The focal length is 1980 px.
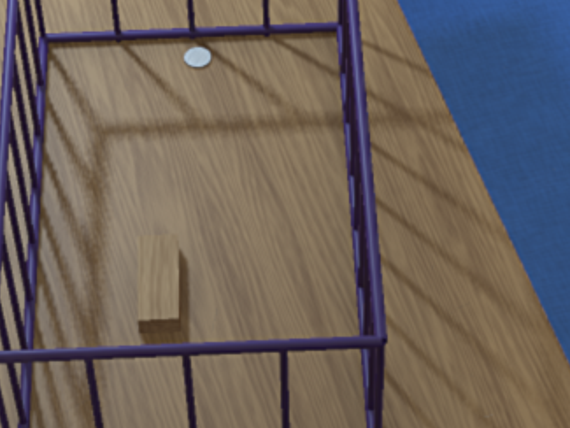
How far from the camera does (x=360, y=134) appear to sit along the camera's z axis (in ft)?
4.02

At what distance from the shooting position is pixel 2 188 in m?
1.20

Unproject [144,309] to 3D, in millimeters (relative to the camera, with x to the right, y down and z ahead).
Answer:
(-93, 64, 1315)

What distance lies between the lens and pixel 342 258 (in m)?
1.36

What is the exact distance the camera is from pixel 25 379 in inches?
50.76

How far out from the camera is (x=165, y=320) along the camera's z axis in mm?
1311

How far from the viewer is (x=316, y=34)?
149.4cm

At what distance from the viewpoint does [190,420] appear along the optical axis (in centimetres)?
118.1

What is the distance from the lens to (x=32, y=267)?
4.421 ft

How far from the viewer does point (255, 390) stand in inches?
50.85
